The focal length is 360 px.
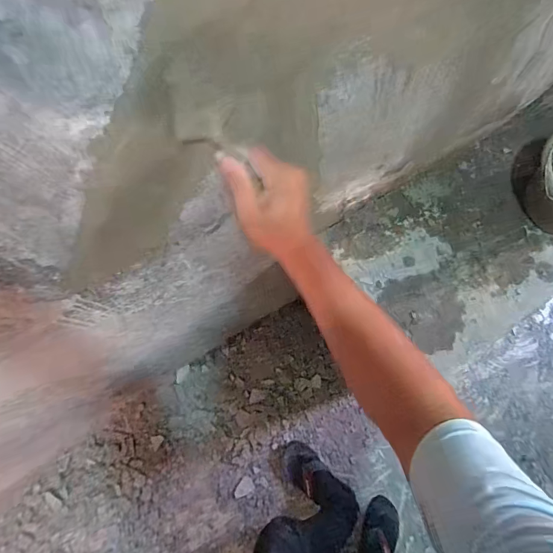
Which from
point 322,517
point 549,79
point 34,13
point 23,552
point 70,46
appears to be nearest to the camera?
point 34,13

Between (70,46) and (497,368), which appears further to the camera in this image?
(497,368)

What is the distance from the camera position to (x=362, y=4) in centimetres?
32.9

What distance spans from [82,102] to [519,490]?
0.45m

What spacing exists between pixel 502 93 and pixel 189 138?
0.68 m

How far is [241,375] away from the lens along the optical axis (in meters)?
1.32

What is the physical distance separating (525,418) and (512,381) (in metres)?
0.12

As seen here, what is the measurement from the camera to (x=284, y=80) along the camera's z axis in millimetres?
372

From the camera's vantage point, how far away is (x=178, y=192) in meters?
0.47

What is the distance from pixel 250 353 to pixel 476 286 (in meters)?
0.80

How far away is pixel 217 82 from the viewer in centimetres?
33.5

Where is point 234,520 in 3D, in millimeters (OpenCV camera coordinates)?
(-114, 773, 1286)

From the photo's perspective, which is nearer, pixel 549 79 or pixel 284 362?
pixel 549 79

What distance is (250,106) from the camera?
1.251ft

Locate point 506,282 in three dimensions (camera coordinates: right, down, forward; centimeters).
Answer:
(54.4, 1.1, 78.3)

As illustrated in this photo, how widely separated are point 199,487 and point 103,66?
134.1 centimetres

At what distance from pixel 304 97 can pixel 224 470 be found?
124.6 cm

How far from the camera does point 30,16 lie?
23.1cm

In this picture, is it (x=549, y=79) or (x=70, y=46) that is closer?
(x=70, y=46)

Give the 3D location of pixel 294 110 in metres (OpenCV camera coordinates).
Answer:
(0.026, -0.207, 0.427)

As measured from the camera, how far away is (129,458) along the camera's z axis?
4.381 ft

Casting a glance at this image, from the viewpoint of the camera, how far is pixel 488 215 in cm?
82.0

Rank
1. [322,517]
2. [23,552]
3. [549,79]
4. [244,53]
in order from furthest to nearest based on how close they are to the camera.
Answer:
[23,552] → [322,517] → [549,79] → [244,53]
